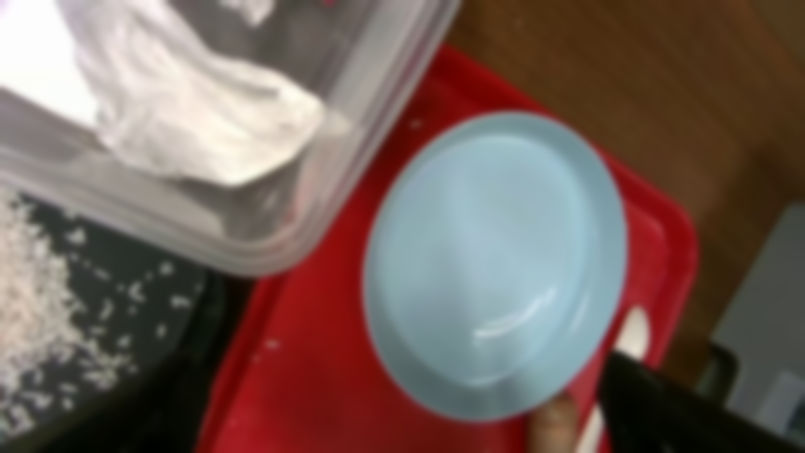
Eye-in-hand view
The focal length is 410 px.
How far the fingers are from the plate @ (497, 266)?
18.0 cm

